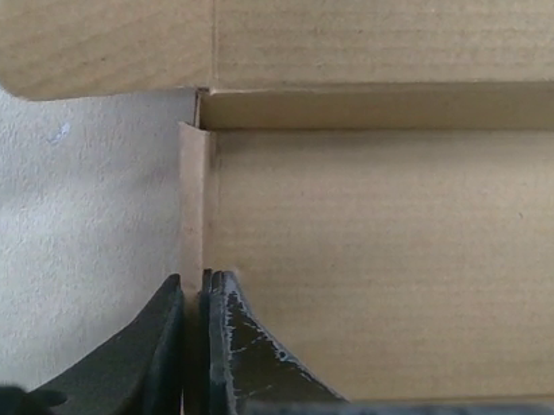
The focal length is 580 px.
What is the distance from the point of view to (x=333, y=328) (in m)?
0.177

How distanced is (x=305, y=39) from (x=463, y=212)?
90 millimetres

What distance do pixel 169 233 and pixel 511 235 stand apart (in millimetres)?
104

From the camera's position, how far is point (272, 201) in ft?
0.553

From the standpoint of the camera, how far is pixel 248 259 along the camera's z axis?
171 mm

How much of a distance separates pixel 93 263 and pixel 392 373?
0.315 ft

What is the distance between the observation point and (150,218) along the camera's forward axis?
0.171 m

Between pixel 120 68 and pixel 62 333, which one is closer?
pixel 120 68

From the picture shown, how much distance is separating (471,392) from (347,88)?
4.60 inches

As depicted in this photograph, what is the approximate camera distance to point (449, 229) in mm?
178

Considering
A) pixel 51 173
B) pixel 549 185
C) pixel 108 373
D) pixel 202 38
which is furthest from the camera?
pixel 549 185

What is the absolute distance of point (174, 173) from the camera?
6.74 inches

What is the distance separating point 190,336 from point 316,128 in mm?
71

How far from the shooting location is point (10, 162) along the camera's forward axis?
153 mm

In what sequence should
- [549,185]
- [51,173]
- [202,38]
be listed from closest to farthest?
[202,38], [51,173], [549,185]

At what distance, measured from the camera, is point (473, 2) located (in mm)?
115

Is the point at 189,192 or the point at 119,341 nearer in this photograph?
the point at 119,341

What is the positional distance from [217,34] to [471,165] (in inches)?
3.90

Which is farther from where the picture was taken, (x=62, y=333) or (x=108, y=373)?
(x=62, y=333)

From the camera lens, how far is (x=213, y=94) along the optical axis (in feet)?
0.371

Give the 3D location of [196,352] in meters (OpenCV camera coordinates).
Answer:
(-0.016, 0.029, 0.116)

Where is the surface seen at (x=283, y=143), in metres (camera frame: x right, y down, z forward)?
(0.002, -0.018, 0.166)

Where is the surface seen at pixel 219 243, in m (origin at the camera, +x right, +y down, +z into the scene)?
(-0.017, 0.010, 0.169)
